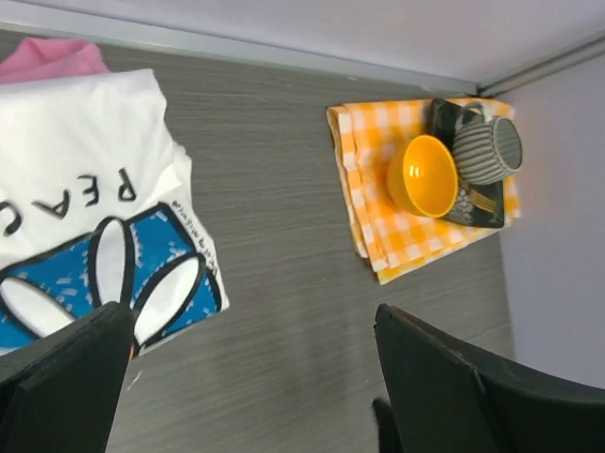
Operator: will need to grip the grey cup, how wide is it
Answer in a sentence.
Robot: The real width of the grey cup is roughly 10.3 cm.
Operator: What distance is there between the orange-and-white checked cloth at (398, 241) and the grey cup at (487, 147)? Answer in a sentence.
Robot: The Euclidean distance from the orange-and-white checked cloth at (398, 241) to the grey cup at (487, 147) measures 19.6 cm.
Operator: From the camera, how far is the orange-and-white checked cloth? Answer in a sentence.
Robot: From the lens, the orange-and-white checked cloth is about 59.0 cm away.
